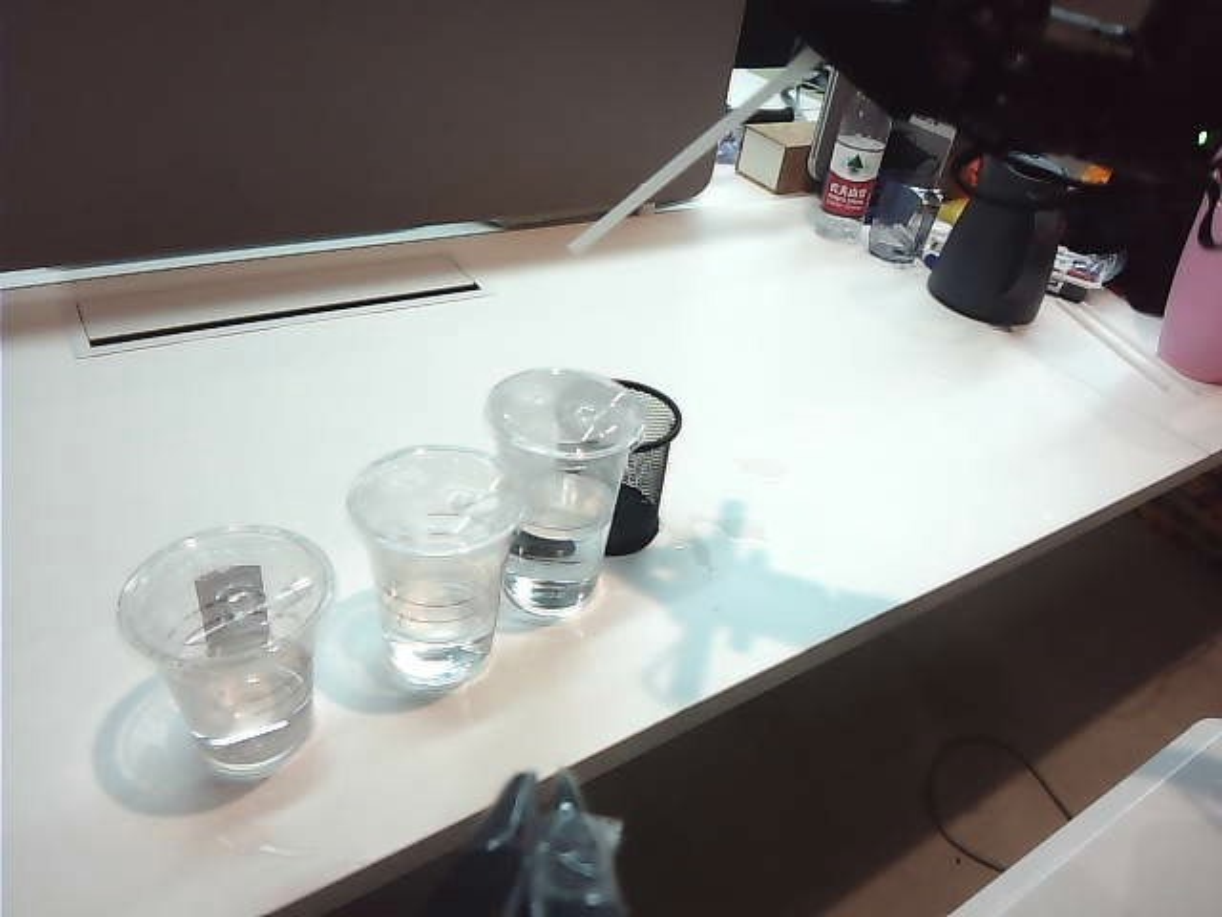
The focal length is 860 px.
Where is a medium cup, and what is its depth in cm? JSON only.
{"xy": [222, 606], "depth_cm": 42.3}
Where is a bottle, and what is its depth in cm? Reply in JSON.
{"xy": [863, 132], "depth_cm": 116.5}
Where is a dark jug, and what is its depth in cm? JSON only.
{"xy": [990, 276], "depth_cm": 103.4}
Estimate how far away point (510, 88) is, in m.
0.989
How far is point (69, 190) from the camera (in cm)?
80.7
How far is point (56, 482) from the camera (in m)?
0.626
